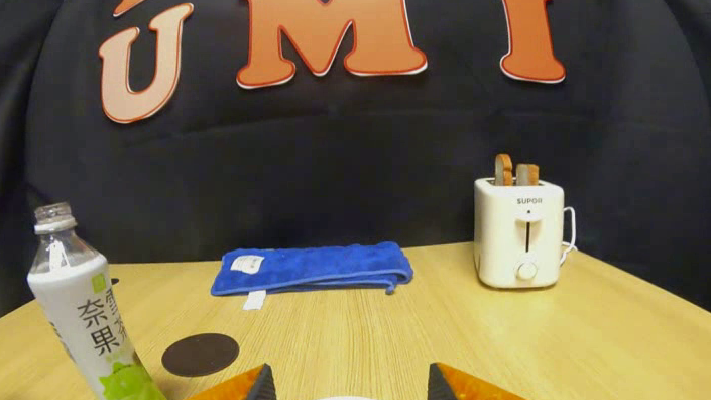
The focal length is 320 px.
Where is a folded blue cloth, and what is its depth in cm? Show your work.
Location: (312, 268)
Edges: (216, 276), (411, 267)
Span in pixels = √((411 - 216)² + (276 - 267)²) = 195 px
Actual span ≈ 35.3 cm
Distance from the camera = focal length · actual span / span in pixels = 320 · 35.3 / 195 = 57.9 cm
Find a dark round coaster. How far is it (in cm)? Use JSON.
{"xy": [200, 354], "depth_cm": 32.7}
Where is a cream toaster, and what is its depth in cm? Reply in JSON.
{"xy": [520, 231], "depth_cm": 41.0}
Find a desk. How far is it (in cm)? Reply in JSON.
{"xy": [606, 342], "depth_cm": 24.6}
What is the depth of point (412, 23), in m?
0.515
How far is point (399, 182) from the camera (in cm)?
63.9
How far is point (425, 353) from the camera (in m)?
0.316
